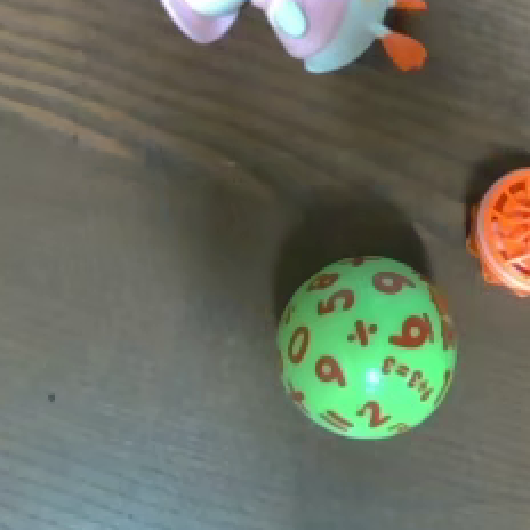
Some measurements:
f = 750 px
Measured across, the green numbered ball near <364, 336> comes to 60mm.
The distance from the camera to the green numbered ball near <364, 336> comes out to 246mm.
